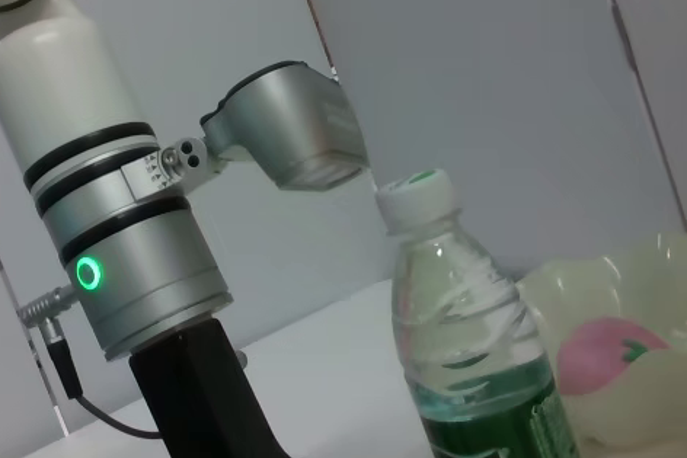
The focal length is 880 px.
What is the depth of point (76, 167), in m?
0.359
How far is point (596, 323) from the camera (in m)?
0.493
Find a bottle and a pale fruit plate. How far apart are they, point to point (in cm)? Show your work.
Bottle: at (469, 348), depth ≈ 36.1 cm
Pale fruit plate: at (641, 381), depth ≈ 41.5 cm
Gap in the image plane ≈ 9.5 cm
Depth gap = 41.5 - 36.1 = 5.4 cm
Total distance = sqrt(gap in the image plane^2 + depth gap^2) = sqrt(9.5^2 + 5.4^2) = 10.9 cm
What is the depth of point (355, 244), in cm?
98.8
